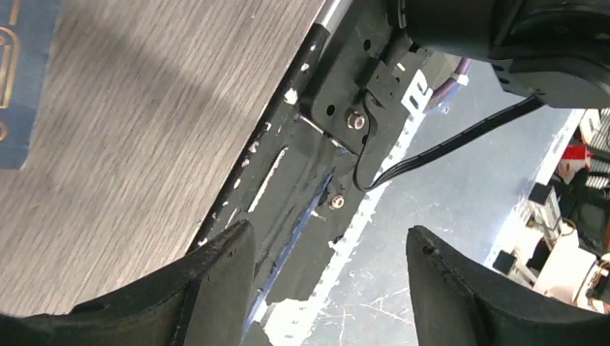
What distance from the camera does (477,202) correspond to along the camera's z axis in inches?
17.90

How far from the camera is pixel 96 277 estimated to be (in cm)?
17.5

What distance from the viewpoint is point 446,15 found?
7.86 inches

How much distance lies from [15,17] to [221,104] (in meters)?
0.08

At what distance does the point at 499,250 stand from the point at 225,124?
1.695 feet

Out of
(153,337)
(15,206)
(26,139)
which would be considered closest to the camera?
(153,337)

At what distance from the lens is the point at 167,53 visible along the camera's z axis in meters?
0.16

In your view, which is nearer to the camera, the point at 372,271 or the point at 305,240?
the point at 305,240

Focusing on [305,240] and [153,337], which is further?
[305,240]

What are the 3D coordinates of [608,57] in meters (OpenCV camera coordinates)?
(0.111, -0.042, 0.145)

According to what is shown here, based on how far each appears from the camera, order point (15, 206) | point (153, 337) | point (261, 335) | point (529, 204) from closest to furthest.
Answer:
point (153, 337) → point (15, 206) → point (261, 335) → point (529, 204)

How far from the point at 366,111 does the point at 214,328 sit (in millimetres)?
168

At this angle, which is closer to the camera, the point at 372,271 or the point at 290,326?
the point at 290,326

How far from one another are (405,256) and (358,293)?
62 millimetres

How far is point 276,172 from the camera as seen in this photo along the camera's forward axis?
22.3 cm

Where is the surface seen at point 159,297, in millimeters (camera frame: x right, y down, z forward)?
(-27, 23, 81)

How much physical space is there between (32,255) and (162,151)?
58 millimetres

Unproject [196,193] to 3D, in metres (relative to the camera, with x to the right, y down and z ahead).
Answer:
(-0.049, 0.009, 0.193)

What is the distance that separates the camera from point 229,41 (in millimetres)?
177

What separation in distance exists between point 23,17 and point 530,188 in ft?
2.03

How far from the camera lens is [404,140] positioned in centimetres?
29.8

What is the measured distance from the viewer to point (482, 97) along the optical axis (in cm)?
36.2

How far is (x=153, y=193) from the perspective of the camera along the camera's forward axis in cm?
17.8
